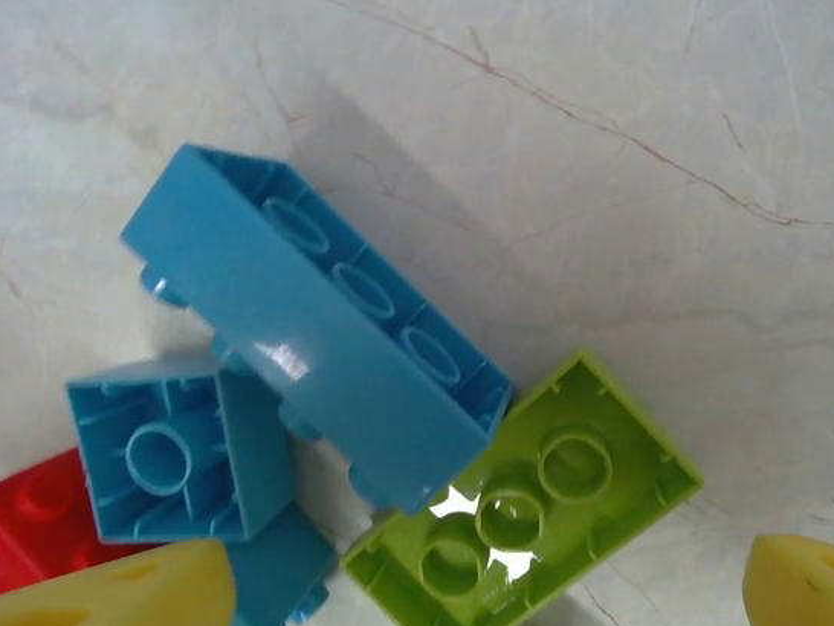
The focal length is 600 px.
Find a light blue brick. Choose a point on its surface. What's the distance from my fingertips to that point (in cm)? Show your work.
Where the fingertips would meet: pixel (486, 568), depth ≈ 9.3 cm
Light blue brick: pixel (316, 325), depth ≈ 9.0 cm
Ahead = object depth − fingertip depth = 9.0 − 9.3 = -0.3 cm
Right of the fingertips ≈ -2.5 cm
Down from the fingertips ≈ -3.8 cm
Distance = √(ahead² + right² + down²) = √((-0.3)² + (-2.5)² + (-3.8)²) = 4.6 cm
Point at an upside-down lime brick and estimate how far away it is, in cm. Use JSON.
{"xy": [523, 516], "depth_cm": 11.6}
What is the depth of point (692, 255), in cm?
10.8
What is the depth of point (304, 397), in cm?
9.2
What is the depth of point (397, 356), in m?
0.088
